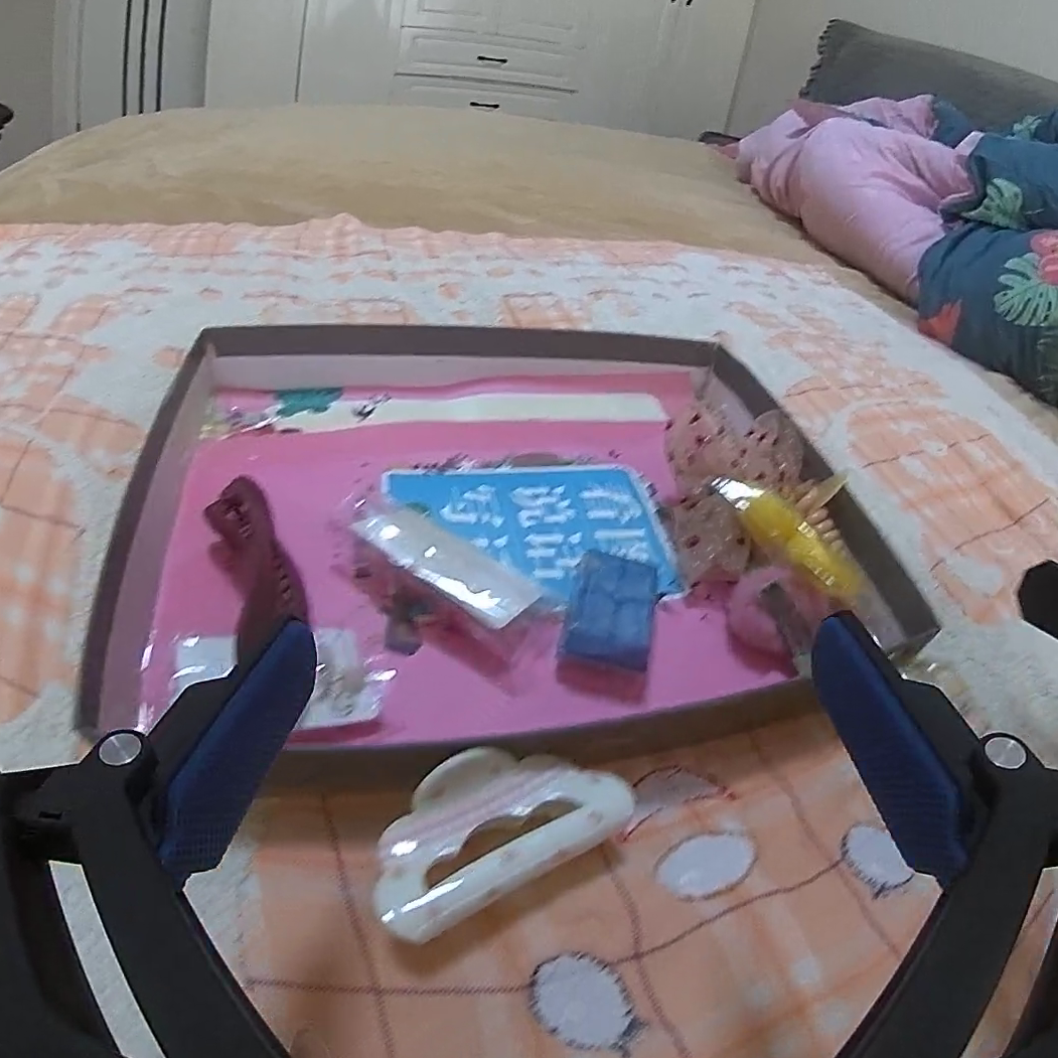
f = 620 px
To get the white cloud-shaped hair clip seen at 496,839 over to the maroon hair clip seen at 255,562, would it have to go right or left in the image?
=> Left.
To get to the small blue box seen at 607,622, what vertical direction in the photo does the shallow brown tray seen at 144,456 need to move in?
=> Down.
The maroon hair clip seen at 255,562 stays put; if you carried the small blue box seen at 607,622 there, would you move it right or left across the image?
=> Left.
